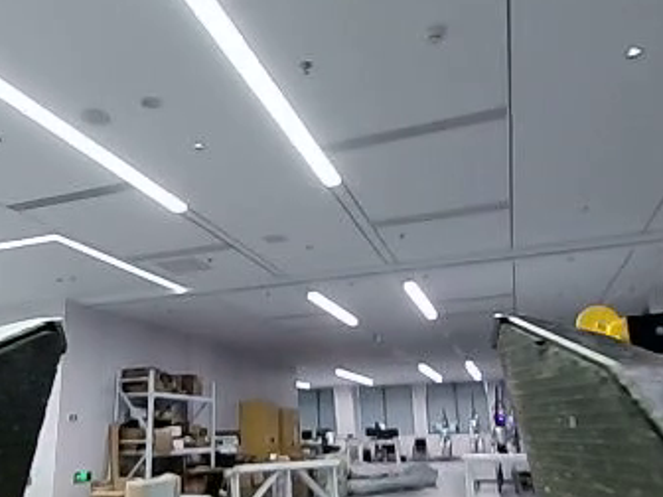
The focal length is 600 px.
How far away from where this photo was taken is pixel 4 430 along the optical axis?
0.073 m

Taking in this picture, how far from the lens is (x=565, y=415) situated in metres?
0.079

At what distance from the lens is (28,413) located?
3.16 inches

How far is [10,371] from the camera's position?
0.245 ft

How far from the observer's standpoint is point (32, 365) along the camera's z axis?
81 millimetres
